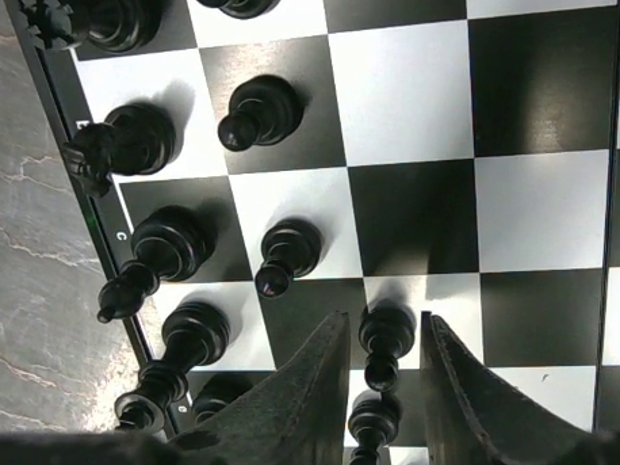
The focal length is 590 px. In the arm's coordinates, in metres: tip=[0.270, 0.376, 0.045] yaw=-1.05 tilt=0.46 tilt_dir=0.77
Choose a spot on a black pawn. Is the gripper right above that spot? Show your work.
Black pawn: at (386, 336)
Going straight down, the gripper lands at: (389, 301)
Gap right in the image ≈ 0.000 m
Gap up in the image ≈ -0.006 m
Image right, in the arm's axes = (cos(yaw), sin(yaw)) = (cos(-1.05), sin(-1.05)) = (0.498, -0.867)
Image up, in the arm's axes = (-sin(yaw), cos(yaw)) = (0.867, 0.498)
Move = gap right × image right + gap up × image up = 0.000 × (0.498, -0.867) + (-0.006) × (0.867, 0.498) = (-0.005, -0.003) m
Goal = tip + move = (0.270, 0.376) + (-0.005, -0.003) = (0.265, 0.373) m
Distance to move = √((-0.005)² + (-0.003)²) = 0.006 m
Lined up (within 0.02 m)? 0.006 < 0.02, so yes
